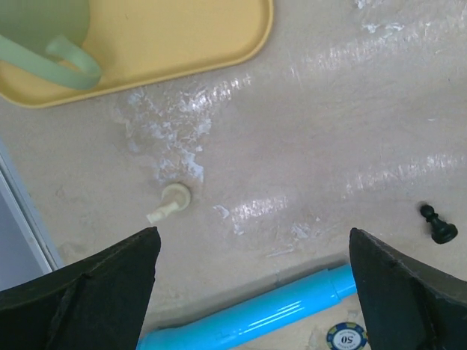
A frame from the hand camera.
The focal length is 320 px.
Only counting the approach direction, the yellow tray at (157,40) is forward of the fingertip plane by 155 millimeters.
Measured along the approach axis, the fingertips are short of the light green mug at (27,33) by 111 millimeters.
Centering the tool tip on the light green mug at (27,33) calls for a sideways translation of 136 millimeters left.
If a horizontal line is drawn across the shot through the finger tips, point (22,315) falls below it.
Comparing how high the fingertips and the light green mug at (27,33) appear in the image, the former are lower.
